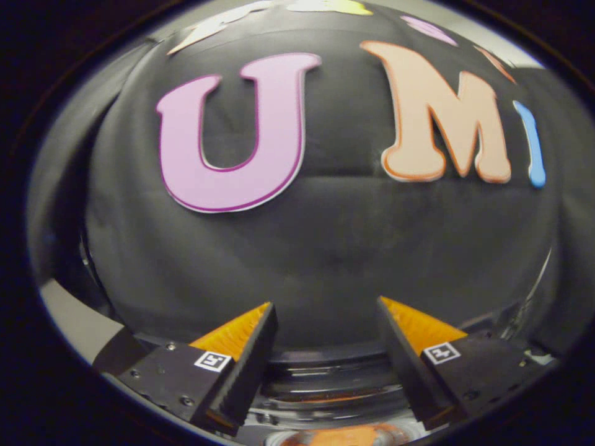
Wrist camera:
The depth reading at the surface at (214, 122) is 28 cm.
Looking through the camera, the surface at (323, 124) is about 27 cm away.
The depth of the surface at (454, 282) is 31 cm.
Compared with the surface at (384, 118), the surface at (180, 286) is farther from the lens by 8 cm.
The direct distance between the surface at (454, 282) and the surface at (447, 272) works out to 5 cm.
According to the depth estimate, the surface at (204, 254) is 32 cm from the camera.
